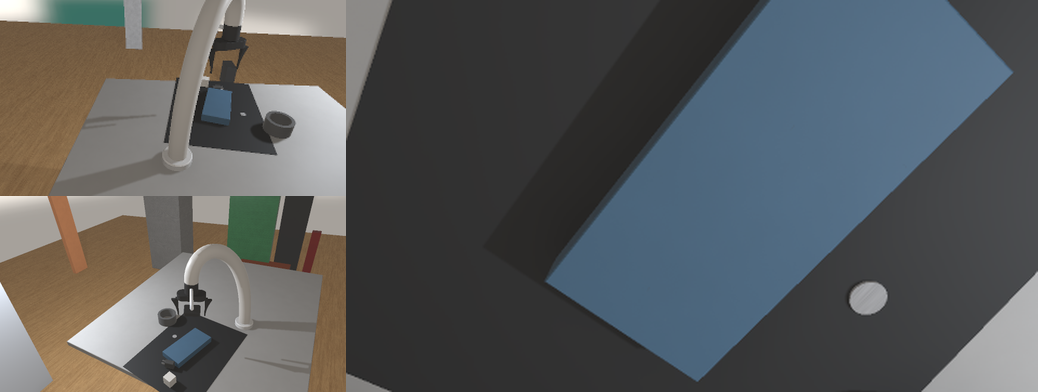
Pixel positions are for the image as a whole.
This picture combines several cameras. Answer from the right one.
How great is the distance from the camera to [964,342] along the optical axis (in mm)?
324

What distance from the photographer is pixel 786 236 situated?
0.27m

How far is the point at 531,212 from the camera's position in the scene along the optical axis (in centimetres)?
29.6

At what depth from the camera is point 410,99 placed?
0.906 ft

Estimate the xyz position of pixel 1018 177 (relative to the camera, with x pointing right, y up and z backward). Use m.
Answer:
(0.173, 0.009, -0.290)

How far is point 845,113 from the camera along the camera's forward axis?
249mm

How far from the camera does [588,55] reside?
26.9 cm

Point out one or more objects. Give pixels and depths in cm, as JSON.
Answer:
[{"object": "box", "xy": [780, 147], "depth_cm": 25.5}, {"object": "coin", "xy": [867, 298], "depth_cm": 31.2}]

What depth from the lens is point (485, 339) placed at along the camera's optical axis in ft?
1.06

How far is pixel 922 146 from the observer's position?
254mm
